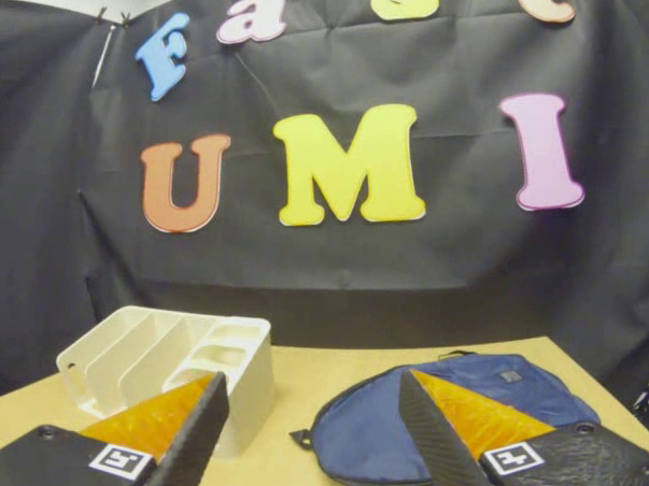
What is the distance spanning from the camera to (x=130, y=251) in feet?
3.37

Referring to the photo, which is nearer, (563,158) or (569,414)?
(569,414)

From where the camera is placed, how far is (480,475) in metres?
0.06

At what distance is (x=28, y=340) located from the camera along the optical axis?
0.88m

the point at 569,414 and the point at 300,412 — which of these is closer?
the point at 569,414

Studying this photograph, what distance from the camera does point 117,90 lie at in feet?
3.50

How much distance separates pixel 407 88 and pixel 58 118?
4.074 feet

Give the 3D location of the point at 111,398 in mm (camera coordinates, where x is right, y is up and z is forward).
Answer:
(-400, -334, 517)

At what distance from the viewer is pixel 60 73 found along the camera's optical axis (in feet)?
3.17

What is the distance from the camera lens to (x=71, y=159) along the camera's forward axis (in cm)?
106.0

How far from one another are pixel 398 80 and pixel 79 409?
1.16m

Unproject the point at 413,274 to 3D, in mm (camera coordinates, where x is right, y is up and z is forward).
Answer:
(208, -81, 801)

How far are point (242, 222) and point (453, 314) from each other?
597 mm

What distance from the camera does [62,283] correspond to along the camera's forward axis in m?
1.02

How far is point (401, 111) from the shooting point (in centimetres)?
79.8

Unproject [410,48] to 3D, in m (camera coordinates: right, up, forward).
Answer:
(0.234, 0.580, 0.786)

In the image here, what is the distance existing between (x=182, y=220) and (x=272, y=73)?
549 mm

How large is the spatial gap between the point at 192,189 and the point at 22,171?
70.2cm

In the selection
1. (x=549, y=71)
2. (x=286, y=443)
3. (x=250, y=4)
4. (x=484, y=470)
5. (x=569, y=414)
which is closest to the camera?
(x=484, y=470)

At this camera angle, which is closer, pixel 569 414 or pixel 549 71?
pixel 569 414

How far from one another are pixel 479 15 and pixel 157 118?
105.0cm

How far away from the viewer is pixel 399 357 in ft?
2.61

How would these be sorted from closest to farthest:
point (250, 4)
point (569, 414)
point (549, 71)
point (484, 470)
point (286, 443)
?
point (484, 470) → point (569, 414) → point (286, 443) → point (549, 71) → point (250, 4)
